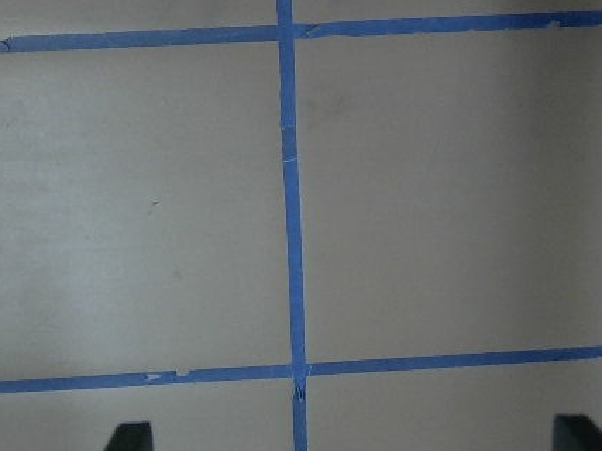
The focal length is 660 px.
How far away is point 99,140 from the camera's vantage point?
432mm

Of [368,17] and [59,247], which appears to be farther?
[59,247]

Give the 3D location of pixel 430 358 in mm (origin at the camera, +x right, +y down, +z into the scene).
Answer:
(95, 97, 483)

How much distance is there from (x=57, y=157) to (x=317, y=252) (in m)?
0.19

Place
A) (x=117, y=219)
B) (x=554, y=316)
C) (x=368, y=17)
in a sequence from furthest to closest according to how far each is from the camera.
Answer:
(x=554, y=316)
(x=117, y=219)
(x=368, y=17)

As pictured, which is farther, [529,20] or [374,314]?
[374,314]

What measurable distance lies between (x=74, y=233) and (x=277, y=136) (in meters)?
0.15

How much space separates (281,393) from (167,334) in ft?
0.31

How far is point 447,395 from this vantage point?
0.49 m

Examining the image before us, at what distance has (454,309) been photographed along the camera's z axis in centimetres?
47.4

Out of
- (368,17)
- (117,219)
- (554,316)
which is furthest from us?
(554,316)

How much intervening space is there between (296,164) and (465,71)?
5.04 inches

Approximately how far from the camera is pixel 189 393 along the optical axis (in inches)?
18.99

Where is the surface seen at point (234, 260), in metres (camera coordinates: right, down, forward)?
(-0.046, 0.024, 0.458)

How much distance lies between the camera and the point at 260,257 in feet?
1.50

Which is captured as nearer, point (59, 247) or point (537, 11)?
point (537, 11)

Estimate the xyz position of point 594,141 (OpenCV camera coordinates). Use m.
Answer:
(0.200, -0.057, 0.446)

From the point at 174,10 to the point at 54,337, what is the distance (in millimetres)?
242

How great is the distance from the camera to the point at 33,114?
16.79 inches

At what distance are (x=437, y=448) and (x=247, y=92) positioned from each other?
0.30m

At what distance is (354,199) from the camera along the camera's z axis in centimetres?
45.0

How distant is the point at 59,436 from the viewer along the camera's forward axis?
0.49 m

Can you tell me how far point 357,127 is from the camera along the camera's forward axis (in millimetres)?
437
